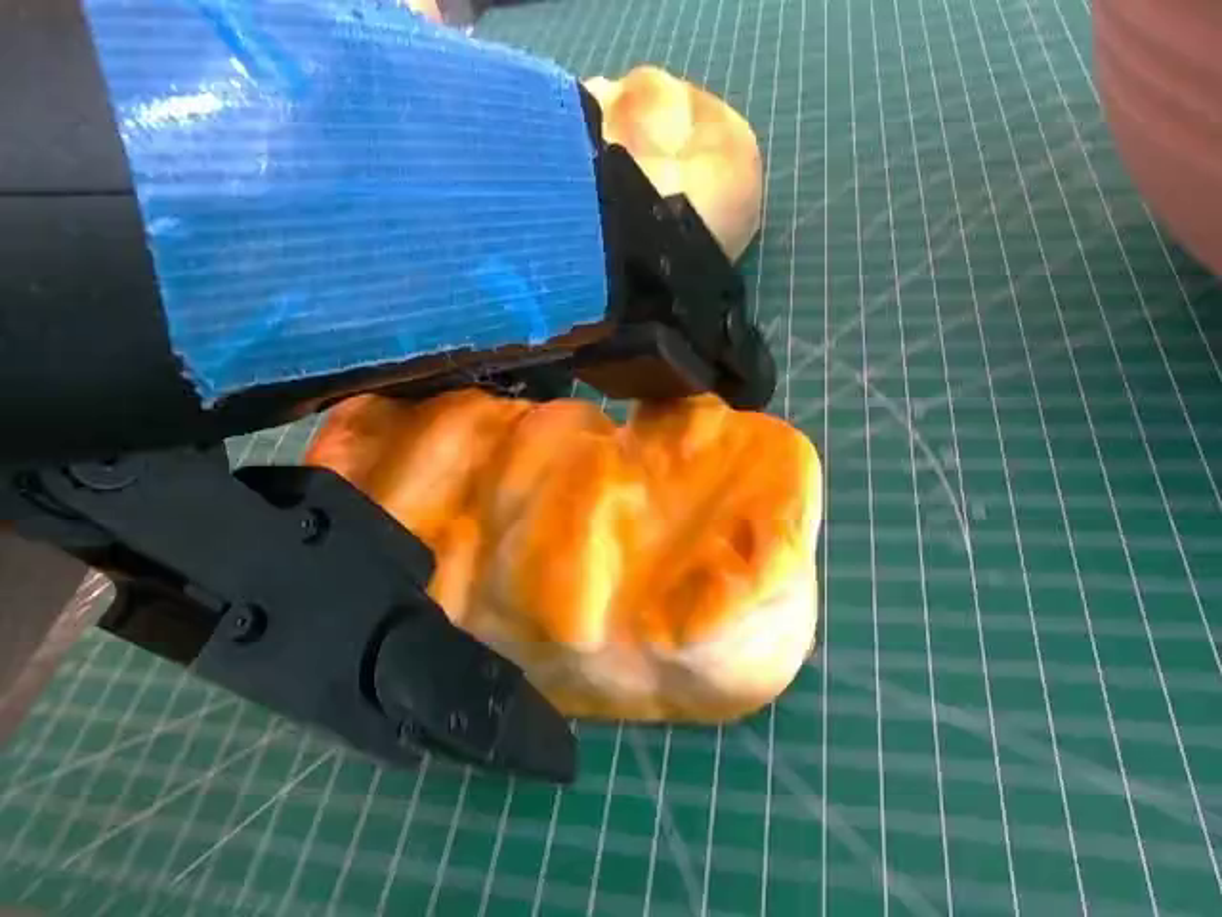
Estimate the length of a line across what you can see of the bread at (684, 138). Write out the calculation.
True span ≈ 5.6 cm
Edges: (623, 77), (761, 215)
Span in pixels = √((761 − 623)² + (215 − 77)²) = 195 px
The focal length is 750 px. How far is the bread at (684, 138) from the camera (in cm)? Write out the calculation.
Distance = focal length × true span ÷ span in pixels = 750 × 5.6 ÷ 195 = 21.5 cm
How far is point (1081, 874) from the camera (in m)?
0.114
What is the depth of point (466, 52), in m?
0.070
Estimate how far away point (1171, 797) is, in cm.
11.8
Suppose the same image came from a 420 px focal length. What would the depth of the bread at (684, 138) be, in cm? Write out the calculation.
Distance = focal length × true span ÷ span in pixels = 420 × 5.6 ÷ 195 = 12.1 cm
